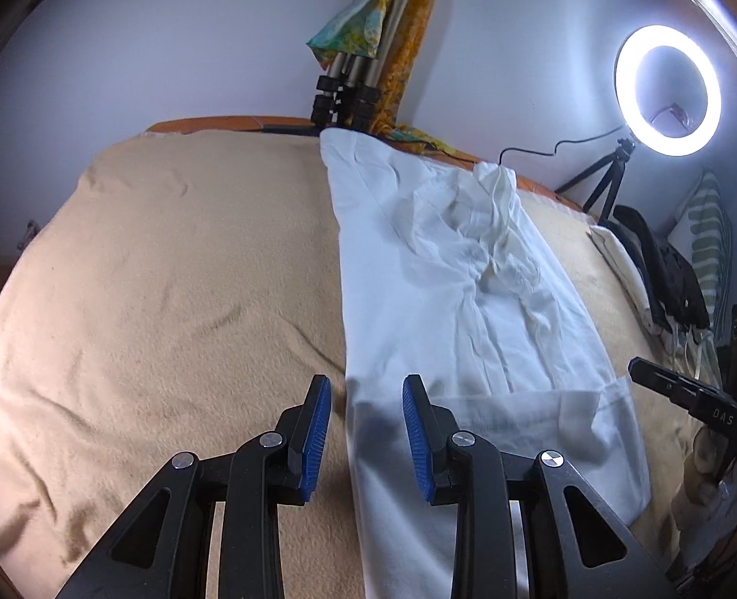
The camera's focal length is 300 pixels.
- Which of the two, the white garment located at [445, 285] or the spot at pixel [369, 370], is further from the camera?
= white garment located at [445, 285]
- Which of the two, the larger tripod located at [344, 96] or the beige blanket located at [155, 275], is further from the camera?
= larger tripod
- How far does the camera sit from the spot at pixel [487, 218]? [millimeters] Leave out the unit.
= 224
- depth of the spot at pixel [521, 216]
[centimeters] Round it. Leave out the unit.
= 28
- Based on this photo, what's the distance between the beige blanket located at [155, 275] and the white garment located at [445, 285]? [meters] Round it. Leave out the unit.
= 0.17
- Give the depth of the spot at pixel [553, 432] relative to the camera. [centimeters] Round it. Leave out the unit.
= 13
